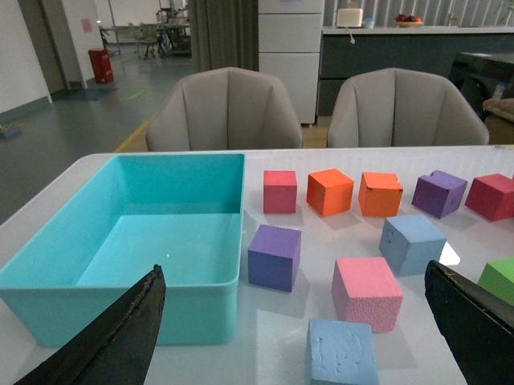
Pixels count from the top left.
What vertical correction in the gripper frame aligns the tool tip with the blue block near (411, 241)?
You'd move 186 millimetres down.
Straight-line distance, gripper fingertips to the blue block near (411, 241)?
That's about 367 millimetres.
